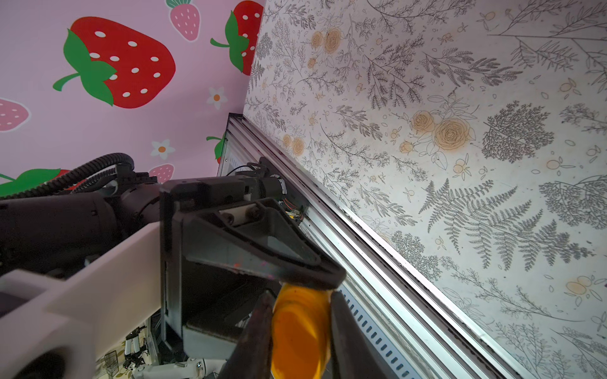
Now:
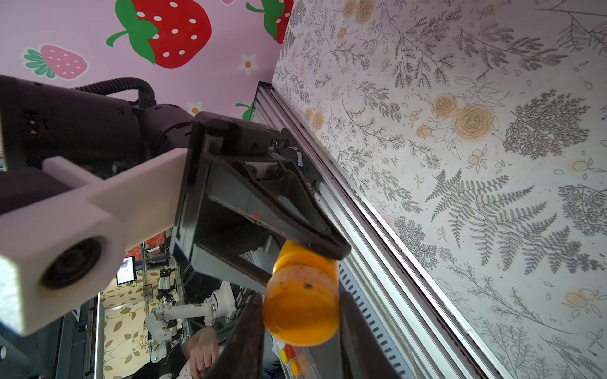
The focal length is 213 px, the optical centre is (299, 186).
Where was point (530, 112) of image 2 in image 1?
[500, 122]
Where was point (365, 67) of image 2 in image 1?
[340, 92]
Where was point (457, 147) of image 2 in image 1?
[440, 158]
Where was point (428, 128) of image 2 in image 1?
[410, 144]
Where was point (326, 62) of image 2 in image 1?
[299, 90]
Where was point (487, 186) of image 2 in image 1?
[475, 192]
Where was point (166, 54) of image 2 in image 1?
[126, 94]
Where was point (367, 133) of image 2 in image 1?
[351, 153]
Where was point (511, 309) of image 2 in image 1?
[520, 307]
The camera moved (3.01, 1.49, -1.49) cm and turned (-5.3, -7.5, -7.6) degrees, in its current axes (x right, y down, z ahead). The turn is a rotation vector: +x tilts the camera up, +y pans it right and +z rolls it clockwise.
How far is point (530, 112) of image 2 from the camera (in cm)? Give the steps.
Same point in image 1: (500, 122)
Lens distortion: small
With the camera's turn undone = (500, 122) rotated by (5.3, 7.5, 7.6) degrees = (578, 123)
Disparity in x = 578 - 530 = 48 px
Pixels from centre = 578 - 299 = 279 px
Depth = (focal length * move right - pixels from centre * move ahead) / disparity = (213 * 3.01 - 279 * (-1.49)) / 48 = (641.13 - (-415.71)) / 48 = 1056.84 / 48 = 22.0 cm
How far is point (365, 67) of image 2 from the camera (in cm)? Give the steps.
Same point in image 1: (340, 92)
Lens distortion: small, but non-square pixels can throw off triangulation
Depth: about 38.1 cm
